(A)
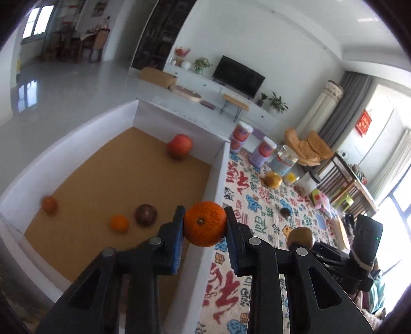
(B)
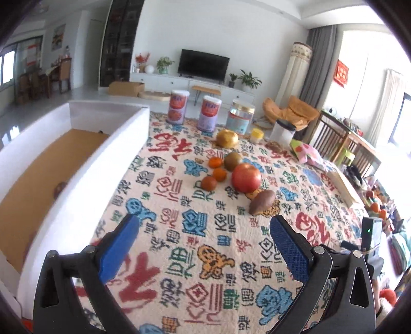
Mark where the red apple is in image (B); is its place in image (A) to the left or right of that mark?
Left
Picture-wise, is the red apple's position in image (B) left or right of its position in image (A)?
Right
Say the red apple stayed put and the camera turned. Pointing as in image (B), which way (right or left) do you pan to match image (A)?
Right
